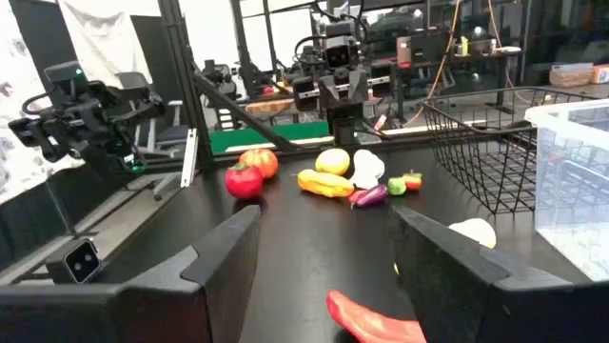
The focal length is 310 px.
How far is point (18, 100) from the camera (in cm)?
213.3
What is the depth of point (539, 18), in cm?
421.5
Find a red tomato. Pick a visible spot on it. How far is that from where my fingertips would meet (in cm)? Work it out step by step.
Where the fingertips would meet: at (333, 222), depth ~ 10.9 cm
Red tomato: at (244, 175), depth ~ 55.2 cm
Forward = object depth - fingertip depth = 55.2 - 10.9 = 44.3 cm
Right of the fingertips ~ -11.5 cm
Down from the fingertips ~ -0.8 cm
Total distance = sqrt(forward**2 + right**2 + down**2) = sqrt(44.3**2 + (-11.5)**2 + (-0.8)**2) = 45.8 cm
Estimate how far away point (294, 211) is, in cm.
50.8
